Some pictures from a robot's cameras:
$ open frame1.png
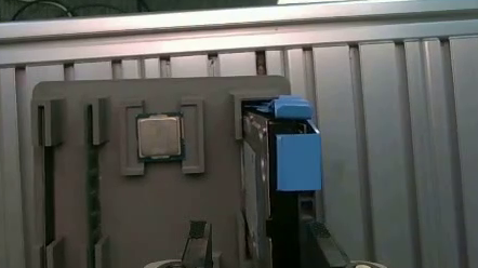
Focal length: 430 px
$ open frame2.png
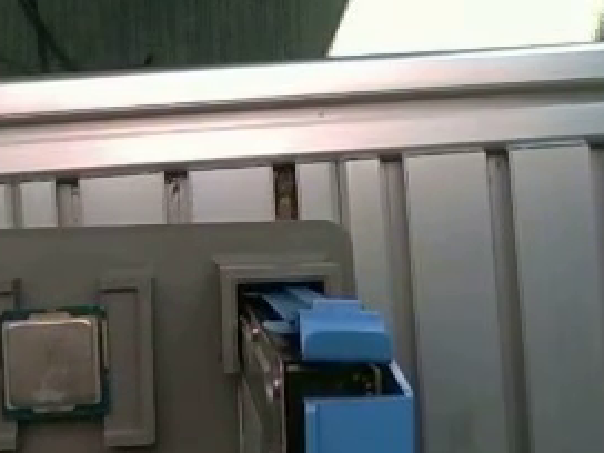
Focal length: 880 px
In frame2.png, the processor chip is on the left.
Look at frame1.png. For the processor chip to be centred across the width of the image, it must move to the right.
